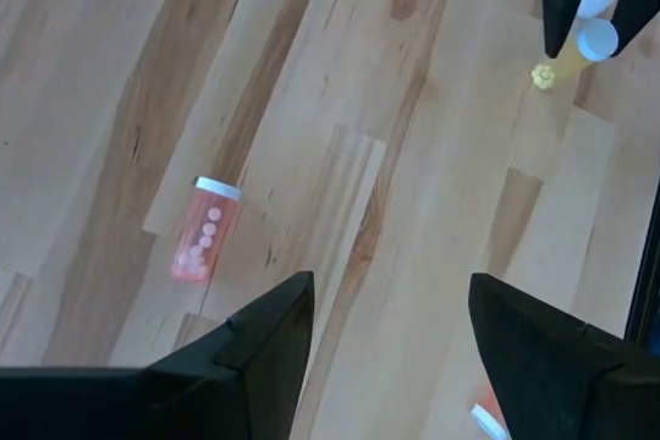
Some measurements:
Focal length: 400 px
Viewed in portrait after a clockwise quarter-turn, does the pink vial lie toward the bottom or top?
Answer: top
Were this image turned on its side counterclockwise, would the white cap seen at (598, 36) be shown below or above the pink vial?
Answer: above
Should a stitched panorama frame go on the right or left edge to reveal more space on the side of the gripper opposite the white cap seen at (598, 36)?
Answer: left
